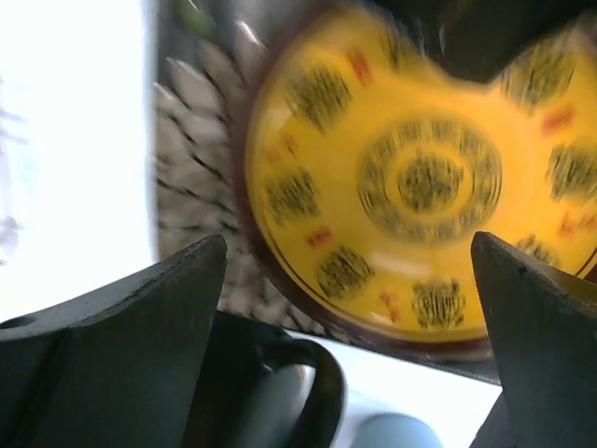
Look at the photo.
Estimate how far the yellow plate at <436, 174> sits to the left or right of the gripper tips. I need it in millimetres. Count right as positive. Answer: +36
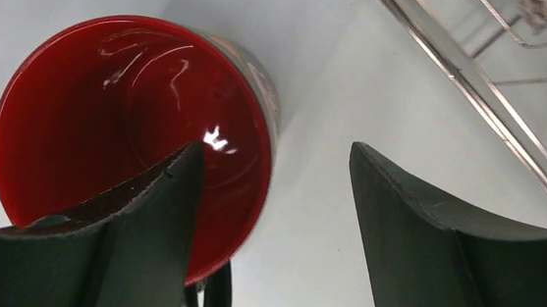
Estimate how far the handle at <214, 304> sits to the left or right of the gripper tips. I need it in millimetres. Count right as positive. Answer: -27
